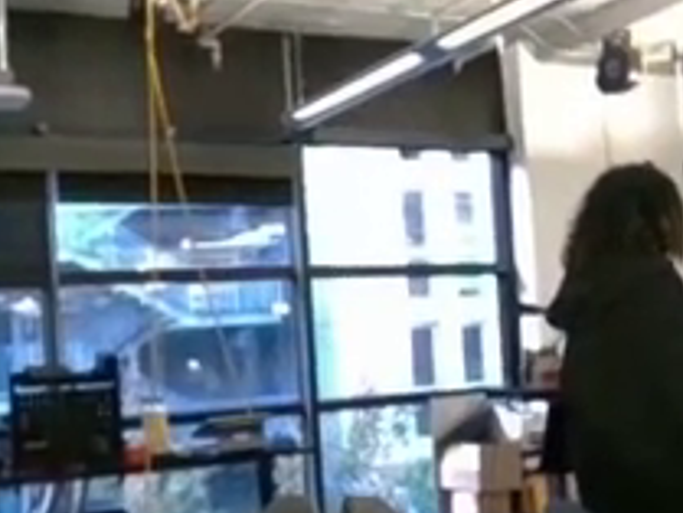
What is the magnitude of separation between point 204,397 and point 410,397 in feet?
3.474

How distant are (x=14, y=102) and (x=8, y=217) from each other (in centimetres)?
51.2

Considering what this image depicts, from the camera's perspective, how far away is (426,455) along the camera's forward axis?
541.7cm

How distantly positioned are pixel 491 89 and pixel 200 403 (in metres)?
2.303

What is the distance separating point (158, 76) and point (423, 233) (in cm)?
154.0

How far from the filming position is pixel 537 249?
554.2cm

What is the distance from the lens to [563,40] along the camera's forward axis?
575.8 cm

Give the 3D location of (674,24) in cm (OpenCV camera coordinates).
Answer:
(164.7, -113.9, 569.3)

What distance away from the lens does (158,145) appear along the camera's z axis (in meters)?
5.193

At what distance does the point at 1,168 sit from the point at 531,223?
2595 millimetres

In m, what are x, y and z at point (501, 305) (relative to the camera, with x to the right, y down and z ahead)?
(0.817, 0.266, 5.693)

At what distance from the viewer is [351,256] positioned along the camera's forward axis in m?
5.444

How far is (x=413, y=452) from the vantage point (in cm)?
538.4

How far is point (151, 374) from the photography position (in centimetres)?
499.5

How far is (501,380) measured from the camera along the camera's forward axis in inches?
221.08

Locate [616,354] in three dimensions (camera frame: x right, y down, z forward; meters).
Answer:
(0.710, 0.262, 2.875)

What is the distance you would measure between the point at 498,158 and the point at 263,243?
1.387 meters

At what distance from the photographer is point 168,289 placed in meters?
5.095
